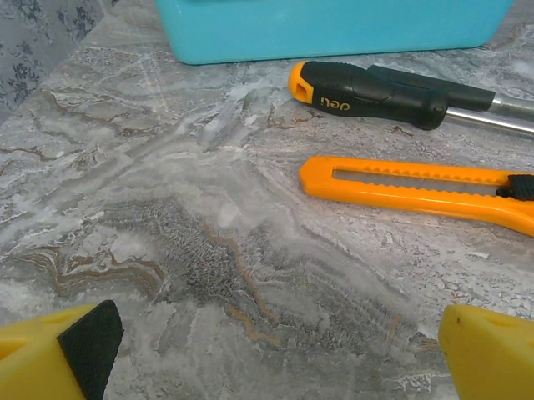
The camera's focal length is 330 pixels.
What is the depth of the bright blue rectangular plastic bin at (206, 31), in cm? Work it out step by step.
Physical size ≈ 24.3 cm
Edges: (165, 32), (494, 32)
Apparent size = 494 - 165 = 329 px
Depth = focal length · physical size / apparent size = 330 · 24.3 / 329 = 24.4 cm
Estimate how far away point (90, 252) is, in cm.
16.6
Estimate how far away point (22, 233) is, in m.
0.176
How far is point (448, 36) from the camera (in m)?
0.239
